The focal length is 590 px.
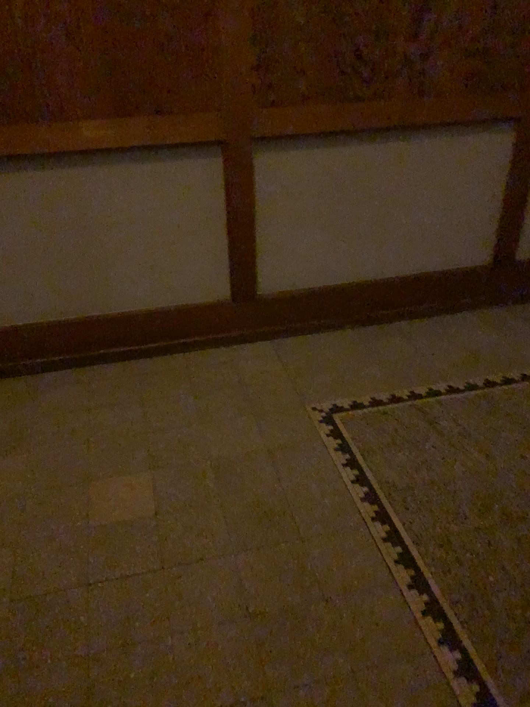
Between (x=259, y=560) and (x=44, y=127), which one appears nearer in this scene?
(x=259, y=560)

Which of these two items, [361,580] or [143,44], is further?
[143,44]

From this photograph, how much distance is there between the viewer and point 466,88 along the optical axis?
2324mm

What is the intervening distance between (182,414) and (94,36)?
133 centimetres

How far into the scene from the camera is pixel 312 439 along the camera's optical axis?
2074 mm

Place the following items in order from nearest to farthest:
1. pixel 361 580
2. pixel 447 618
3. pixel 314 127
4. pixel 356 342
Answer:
1. pixel 447 618
2. pixel 361 580
3. pixel 314 127
4. pixel 356 342

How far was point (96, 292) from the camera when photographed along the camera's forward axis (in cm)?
242

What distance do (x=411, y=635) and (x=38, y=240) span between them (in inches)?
72.8

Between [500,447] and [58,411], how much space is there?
1610mm

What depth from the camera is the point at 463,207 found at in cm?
262

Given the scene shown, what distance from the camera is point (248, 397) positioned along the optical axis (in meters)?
2.30

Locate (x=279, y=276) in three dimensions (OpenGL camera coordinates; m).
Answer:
(0.07, 0.31, -2.58)

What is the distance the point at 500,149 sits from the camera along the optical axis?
252cm

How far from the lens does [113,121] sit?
2.07 meters

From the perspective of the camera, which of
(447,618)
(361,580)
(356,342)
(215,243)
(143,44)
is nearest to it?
(447,618)

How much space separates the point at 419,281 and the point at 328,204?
2.02 feet

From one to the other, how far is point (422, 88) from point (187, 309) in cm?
129

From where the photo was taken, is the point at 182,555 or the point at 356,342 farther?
the point at 356,342

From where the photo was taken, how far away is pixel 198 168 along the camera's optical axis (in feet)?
7.40

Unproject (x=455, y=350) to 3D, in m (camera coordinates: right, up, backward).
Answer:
(0.84, -0.02, -2.58)

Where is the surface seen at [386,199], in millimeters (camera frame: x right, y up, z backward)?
(524, 627, -2510)

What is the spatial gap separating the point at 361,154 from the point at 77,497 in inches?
66.0

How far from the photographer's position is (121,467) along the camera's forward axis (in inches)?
77.5
